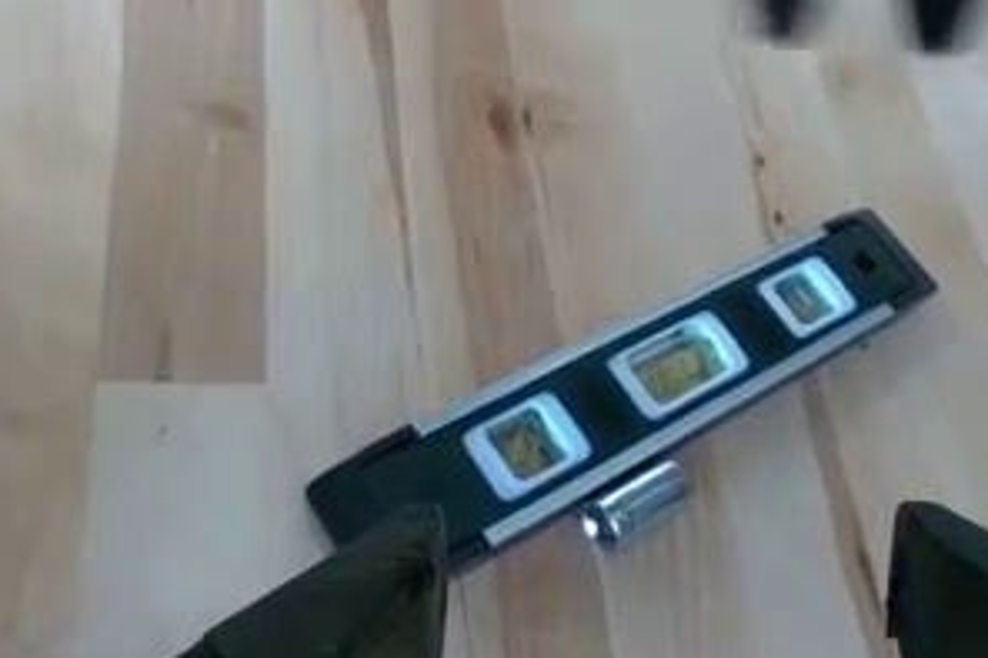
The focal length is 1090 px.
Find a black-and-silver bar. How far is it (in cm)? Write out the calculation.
Position in the image: (572, 425)
Edges: (593, 336), (656, 462)
Apparent span = √((656 − 593)² + (462 − 336)²) = 141 px
True span ≈ 4.2 cm
Distance from the camera = focal length × true span / apparent span = 1090 × 4.2 / 141 = 32.5 cm
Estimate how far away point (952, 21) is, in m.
0.217
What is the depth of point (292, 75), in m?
0.359
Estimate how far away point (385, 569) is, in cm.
8.7
